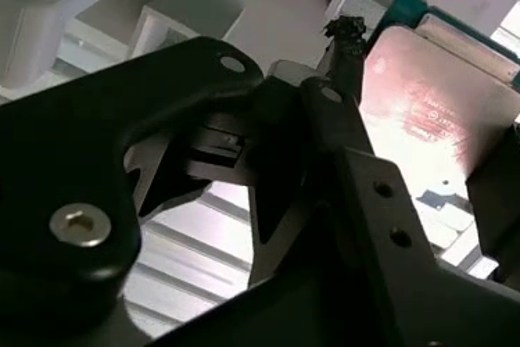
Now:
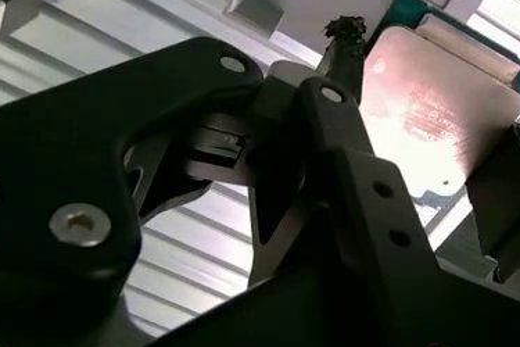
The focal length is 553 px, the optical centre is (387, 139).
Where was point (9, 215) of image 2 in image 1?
on the gripper
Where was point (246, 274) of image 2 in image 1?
out of view
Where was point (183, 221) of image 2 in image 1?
hidden
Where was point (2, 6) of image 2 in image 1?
out of view
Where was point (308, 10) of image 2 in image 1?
hidden
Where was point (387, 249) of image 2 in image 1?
on the gripper
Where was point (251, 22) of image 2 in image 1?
hidden
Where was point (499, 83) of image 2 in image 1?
moved
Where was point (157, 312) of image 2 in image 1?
out of view
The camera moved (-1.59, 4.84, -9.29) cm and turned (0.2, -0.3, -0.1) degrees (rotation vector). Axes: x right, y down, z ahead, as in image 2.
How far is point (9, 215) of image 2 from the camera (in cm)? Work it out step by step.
Same point in image 1: it moves with the camera, so can't triangulate
Depth by eye ≈ 6.0 cm
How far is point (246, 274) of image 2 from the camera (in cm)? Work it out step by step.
Same point in image 1: out of view, so can't triangulate
Depth by eye ≈ 51.2 cm
